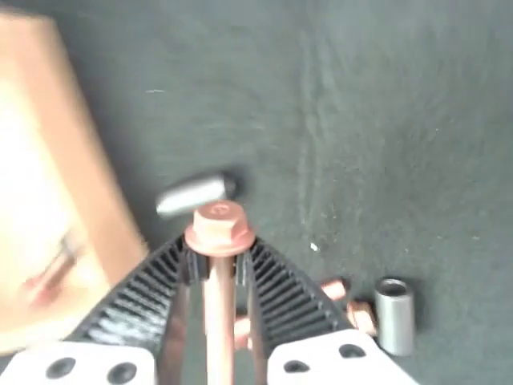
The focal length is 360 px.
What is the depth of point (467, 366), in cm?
20.1
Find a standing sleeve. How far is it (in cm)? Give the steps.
Location: (395, 315)
Endpoints: (393, 278), (397, 355)
Size in the image = √((397 − 393)² + (355 − 278)²) = 77 px
Actual size ≈ 4.0 cm
Distance = focal length × actual size / size in the image = 360 × 4.0 / 77 = 18.7 cm
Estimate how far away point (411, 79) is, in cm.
15.4
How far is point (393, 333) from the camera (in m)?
0.192
